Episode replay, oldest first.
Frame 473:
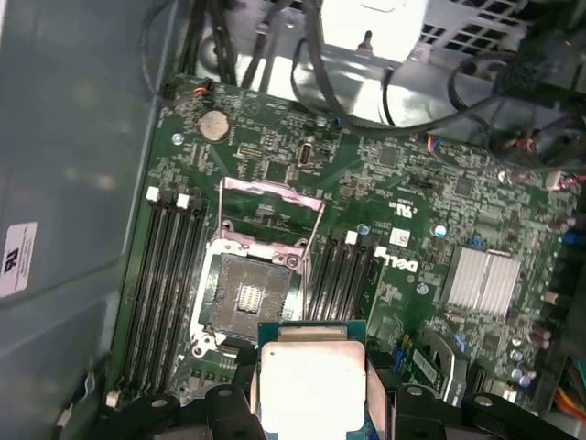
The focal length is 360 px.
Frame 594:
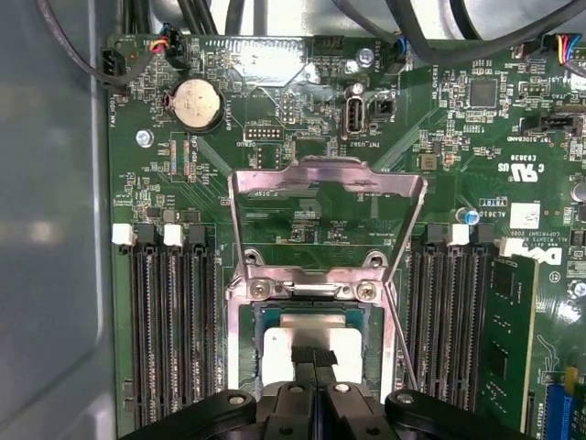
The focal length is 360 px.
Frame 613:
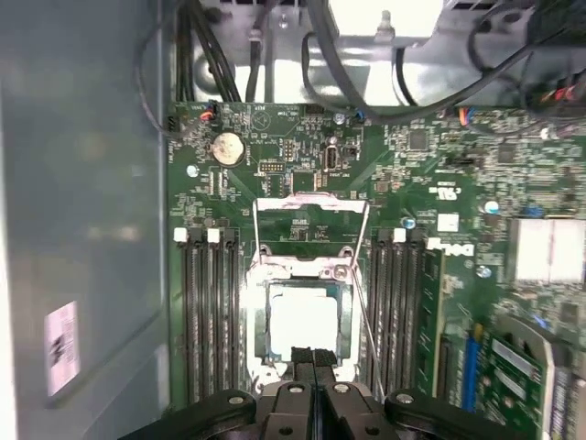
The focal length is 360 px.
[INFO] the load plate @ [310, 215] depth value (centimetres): 24
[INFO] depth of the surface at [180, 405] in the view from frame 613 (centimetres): 25
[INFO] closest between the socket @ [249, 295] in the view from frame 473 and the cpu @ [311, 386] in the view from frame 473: cpu
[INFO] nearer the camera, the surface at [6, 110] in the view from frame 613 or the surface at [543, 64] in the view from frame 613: surface at [6, 110] in the view from frame 613
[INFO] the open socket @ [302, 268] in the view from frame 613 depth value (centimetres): 24
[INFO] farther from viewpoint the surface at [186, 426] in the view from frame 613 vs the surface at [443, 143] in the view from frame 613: surface at [443, 143] in the view from frame 613
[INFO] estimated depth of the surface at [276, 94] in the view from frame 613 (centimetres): 25
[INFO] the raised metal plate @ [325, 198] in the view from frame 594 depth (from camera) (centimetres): 16
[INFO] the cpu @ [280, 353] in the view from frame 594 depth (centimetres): 16
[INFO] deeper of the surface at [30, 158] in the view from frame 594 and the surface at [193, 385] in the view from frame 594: surface at [193, 385] in the view from frame 594
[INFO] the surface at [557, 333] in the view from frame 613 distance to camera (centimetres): 25
